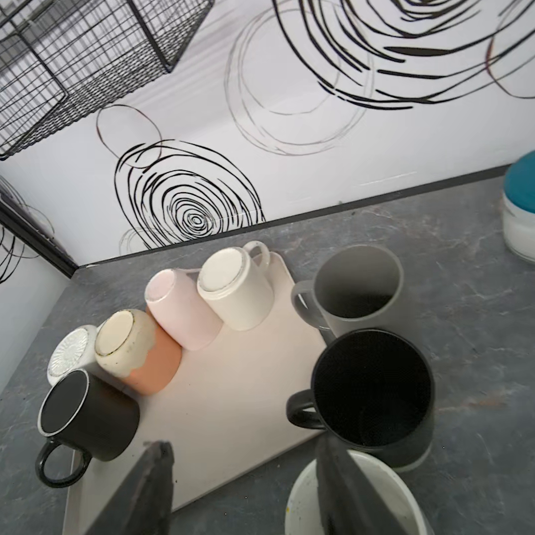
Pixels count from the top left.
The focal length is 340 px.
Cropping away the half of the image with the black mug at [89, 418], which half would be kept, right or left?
Right.

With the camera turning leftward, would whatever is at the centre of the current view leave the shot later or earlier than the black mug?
Earlier.

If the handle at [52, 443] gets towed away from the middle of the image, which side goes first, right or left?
Left.

